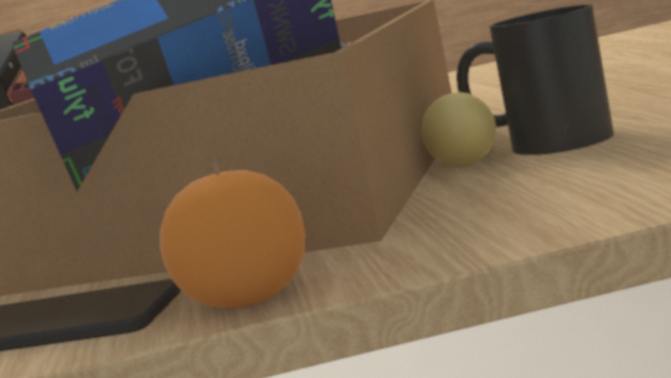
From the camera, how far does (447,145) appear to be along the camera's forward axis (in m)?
0.849

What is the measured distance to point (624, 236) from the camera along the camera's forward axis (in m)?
0.608

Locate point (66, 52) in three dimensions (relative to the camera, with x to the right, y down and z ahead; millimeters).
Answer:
(-170, -87, 703)

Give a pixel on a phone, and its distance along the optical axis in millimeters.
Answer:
(45, 321), 647 millimeters

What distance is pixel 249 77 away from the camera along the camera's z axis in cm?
69.5

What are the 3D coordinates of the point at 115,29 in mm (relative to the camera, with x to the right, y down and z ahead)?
(-141, -102, 712)

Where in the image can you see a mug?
(547, 80)

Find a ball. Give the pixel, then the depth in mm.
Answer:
(459, 129), 843 mm

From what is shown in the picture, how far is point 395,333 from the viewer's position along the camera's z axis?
597mm

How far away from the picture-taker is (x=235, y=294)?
595mm

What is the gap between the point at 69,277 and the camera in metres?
0.757

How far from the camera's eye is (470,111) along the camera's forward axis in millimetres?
846

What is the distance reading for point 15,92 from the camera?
1.125m

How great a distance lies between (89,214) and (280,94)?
15.8 centimetres
